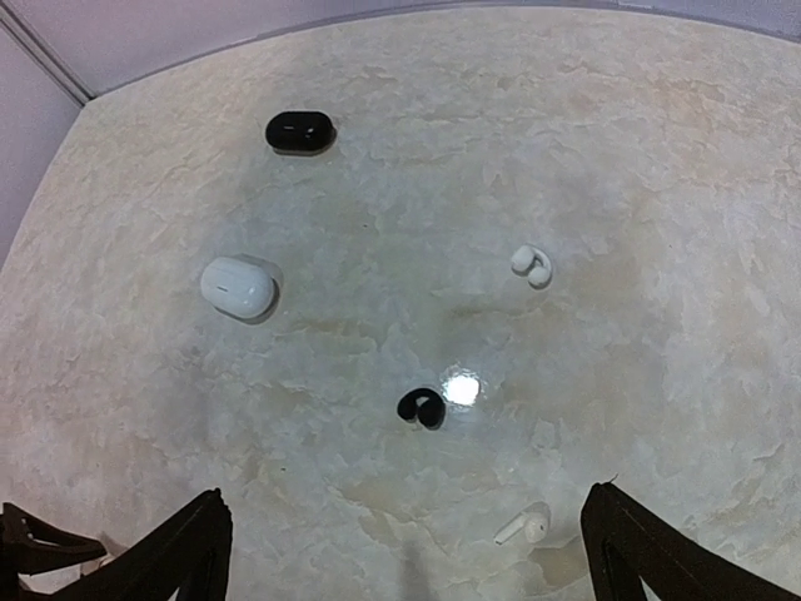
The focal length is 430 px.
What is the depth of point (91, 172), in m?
0.463
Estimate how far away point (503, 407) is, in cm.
24.2
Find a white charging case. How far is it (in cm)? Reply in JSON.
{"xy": [234, 284], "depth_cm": 29.4}
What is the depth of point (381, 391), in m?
0.263
